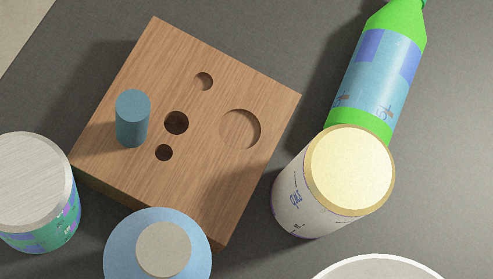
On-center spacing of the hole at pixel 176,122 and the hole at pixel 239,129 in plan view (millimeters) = 50
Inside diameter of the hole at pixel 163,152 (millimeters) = 14
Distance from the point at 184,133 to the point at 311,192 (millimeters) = 121
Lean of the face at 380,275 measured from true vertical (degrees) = 21
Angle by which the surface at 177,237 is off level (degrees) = 0
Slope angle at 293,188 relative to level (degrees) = 90
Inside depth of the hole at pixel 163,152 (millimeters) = 19
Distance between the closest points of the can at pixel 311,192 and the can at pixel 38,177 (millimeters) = 154
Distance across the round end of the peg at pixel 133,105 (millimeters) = 24
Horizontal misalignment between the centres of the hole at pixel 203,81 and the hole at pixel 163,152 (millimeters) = 67
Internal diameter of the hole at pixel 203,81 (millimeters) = 16
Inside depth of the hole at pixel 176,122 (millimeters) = 29
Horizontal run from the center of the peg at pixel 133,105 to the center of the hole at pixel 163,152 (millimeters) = 29
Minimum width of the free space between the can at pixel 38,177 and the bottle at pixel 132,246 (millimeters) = 35
